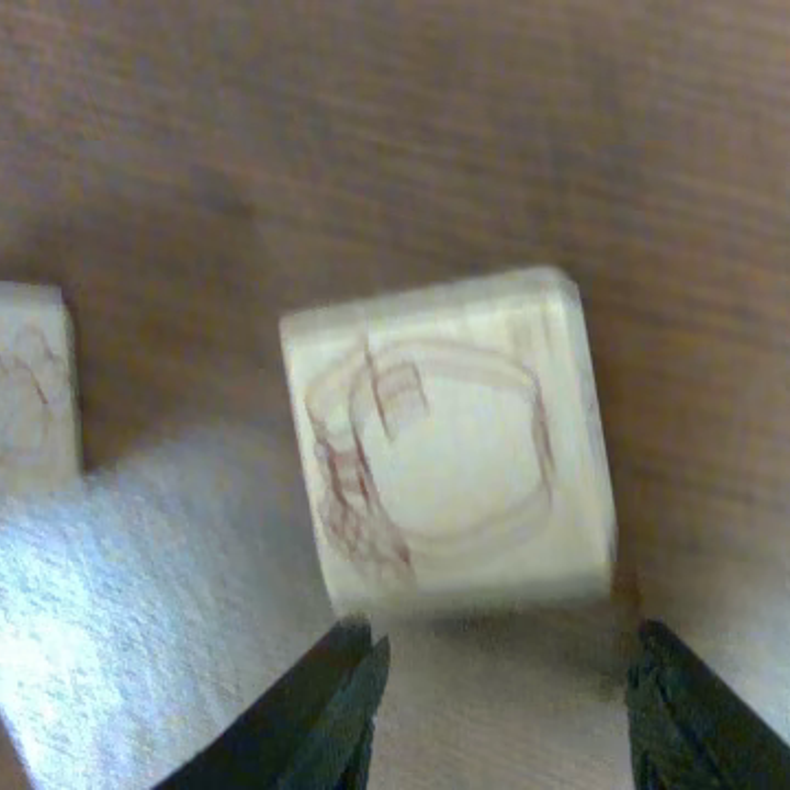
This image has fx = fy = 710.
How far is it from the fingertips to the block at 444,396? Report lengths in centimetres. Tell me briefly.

About 4.3 cm straight-line.

